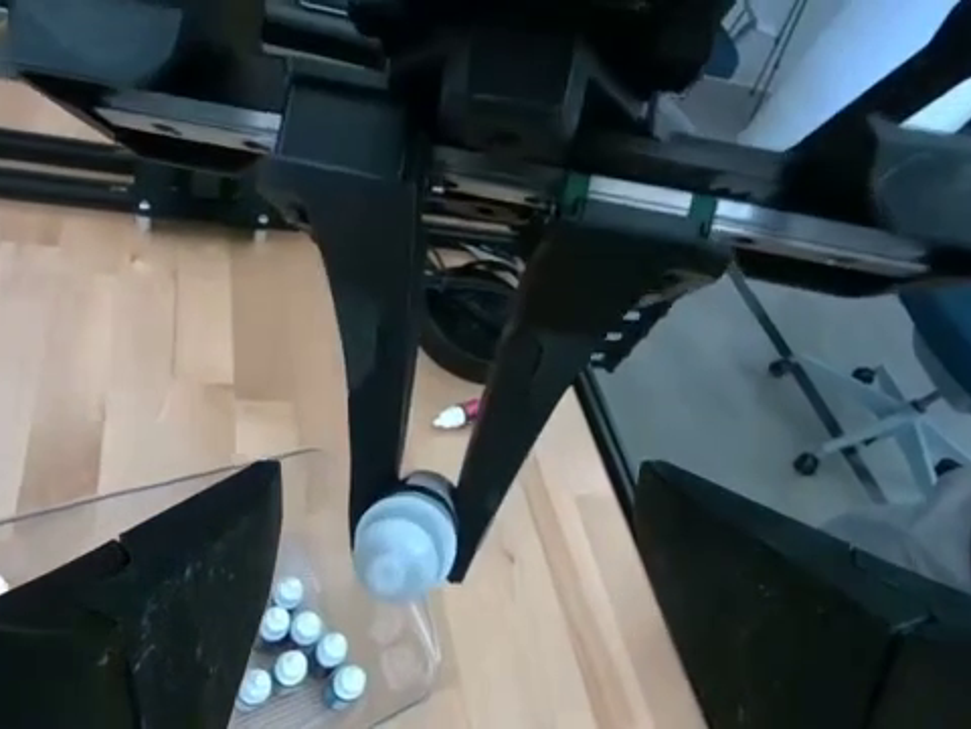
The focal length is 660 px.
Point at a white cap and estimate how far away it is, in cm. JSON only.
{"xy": [403, 553], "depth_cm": 12.0}
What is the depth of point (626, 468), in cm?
61.2
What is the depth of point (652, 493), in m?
0.10
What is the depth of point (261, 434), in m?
0.52
